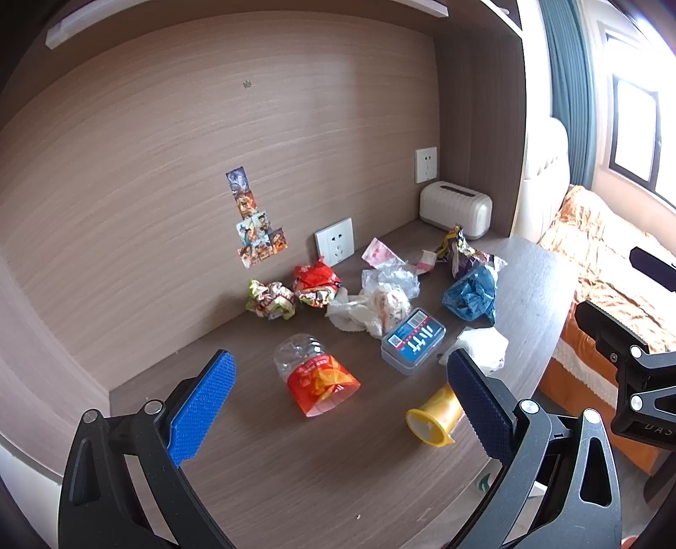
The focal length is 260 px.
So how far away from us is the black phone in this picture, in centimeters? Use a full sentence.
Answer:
This image doesn't seem to have a black phone in it.
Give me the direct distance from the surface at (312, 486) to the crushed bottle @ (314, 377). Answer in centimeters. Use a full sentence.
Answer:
The distance from the surface at (312, 486) to the crushed bottle @ (314, 377) is 13.3cm.
